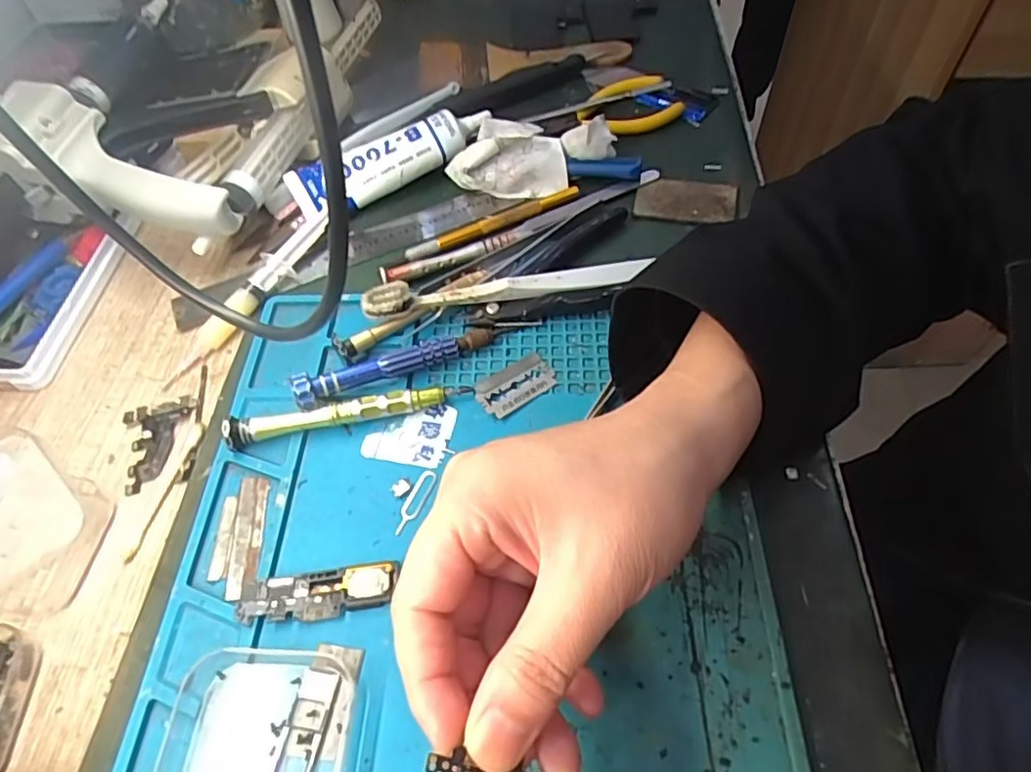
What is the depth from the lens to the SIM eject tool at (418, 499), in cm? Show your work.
Edge pixels: (433, 471), (396, 535)
Physical size parallel to the image plane ≈ 3.4 cm
Size in the image = √((433 − 396)² + (535 − 471)²) = 74 px
Focal length ≈ 630 px
Distance = focal length × physical size ÷ size in the image = 630 × 3.4 ÷ 74 = 28.9 cm
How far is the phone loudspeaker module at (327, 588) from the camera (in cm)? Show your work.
Edge pixels: (236, 608), (395, 583)
Physical size parallel to the image plane ≈ 6.7 cm
Size in the image = √((395 − 236)² + (608 − 583)²) = 161 px
Distance = focal length × physical size ÷ size in the image = 630 × 6.7 ÷ 161 = 26.2 cm
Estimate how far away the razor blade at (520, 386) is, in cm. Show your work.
Edge pixels: (481, 406), (550, 364)
Physical size parallel to the image plane ≈ 4.1 cm
Size in the image = √((550 − 481)² + (406 − 364)²) = 81 px
Distance = focal length × physical size ÷ size in the image = 630 × 4.1 ÷ 81 = 31.9 cm
